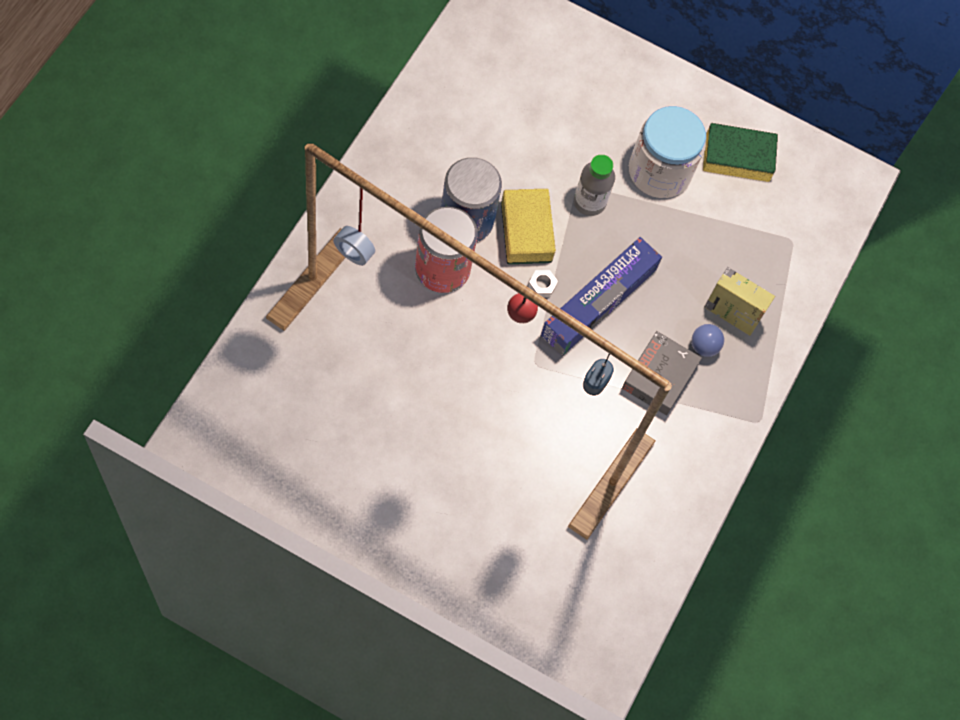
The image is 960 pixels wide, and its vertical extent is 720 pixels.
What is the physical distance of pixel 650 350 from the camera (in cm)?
201.7

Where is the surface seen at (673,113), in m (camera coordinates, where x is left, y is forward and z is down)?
(-0.256, 2.062, -0.326)

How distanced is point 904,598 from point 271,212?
1.31m

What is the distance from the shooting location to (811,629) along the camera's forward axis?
8.681 feet

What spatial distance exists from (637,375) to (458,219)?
11.99 inches

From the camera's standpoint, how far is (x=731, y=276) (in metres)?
2.01

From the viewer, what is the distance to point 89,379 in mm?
2698

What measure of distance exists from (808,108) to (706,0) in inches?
10.02

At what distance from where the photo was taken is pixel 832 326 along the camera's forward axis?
2866mm

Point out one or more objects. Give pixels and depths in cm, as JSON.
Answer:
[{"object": "ball", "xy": [707, 340], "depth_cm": 201.4}, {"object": "can", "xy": [440, 258], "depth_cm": 195.4}]

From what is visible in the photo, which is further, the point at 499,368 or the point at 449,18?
the point at 449,18

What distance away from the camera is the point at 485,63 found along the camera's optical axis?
219.0 cm

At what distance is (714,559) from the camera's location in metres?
2.68

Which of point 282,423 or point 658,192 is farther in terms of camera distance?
point 658,192

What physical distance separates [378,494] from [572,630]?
0.957 feet

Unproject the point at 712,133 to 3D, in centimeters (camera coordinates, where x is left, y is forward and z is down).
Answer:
(-32.0, 214.5, -31.2)

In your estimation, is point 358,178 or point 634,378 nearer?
point 358,178

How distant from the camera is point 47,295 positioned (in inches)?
108.25
